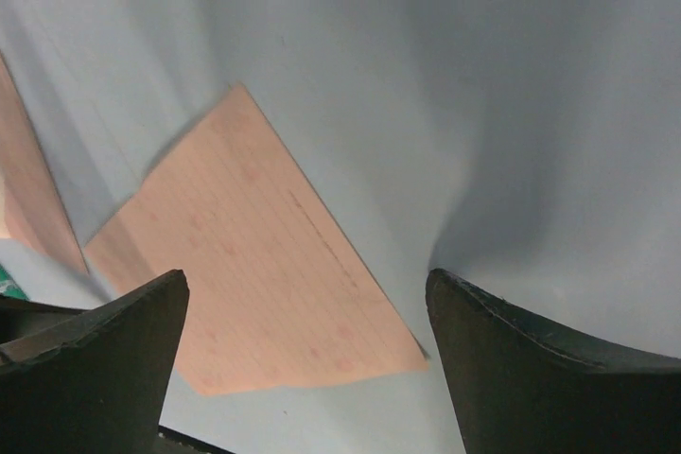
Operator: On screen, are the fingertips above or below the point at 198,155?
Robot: below
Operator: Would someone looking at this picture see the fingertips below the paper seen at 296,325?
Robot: nope
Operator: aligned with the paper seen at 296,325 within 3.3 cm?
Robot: nope
